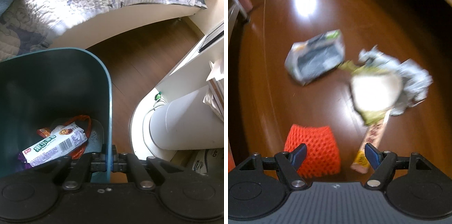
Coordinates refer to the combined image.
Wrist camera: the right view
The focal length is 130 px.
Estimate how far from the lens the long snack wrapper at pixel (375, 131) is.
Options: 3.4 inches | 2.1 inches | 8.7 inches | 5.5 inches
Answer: 8.7 inches
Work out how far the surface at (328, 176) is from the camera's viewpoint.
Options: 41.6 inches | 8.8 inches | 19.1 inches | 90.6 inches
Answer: 8.8 inches
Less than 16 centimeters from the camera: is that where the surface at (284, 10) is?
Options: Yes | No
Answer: No
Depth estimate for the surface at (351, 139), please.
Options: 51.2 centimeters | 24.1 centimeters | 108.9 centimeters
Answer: 24.1 centimeters
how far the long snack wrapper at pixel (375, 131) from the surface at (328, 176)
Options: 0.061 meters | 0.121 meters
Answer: 0.121 meters
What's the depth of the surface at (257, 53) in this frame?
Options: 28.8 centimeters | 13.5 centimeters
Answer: 28.8 centimeters
